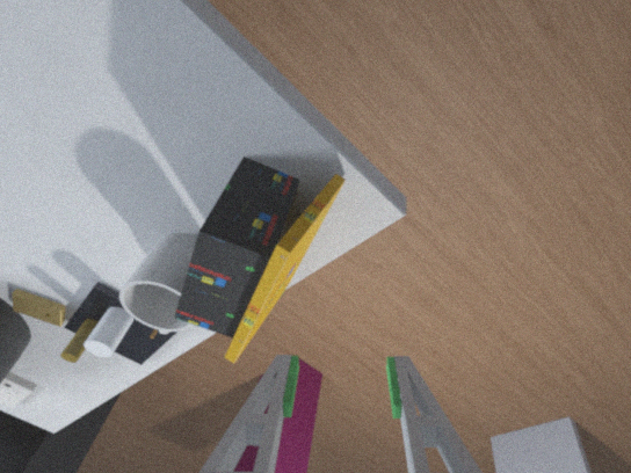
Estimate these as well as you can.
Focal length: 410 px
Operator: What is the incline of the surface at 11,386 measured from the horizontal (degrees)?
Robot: 2
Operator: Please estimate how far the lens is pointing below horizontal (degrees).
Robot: 47
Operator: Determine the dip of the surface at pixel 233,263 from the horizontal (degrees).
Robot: 0
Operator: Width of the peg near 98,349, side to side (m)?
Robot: 0.03
